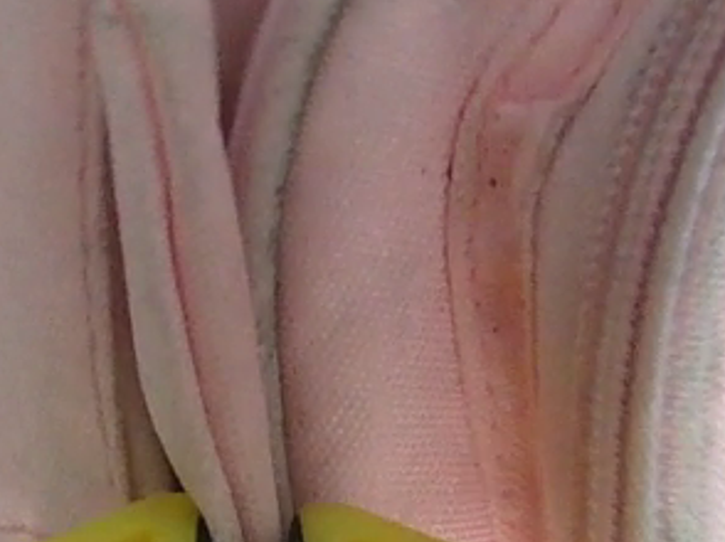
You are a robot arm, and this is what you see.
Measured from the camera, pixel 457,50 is 13.7 cm away.
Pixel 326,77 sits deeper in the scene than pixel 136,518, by 4.1 cm.
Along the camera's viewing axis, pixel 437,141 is 13.4 cm out.
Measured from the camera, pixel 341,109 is 12.7 cm away.
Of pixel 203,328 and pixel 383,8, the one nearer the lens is pixel 203,328.
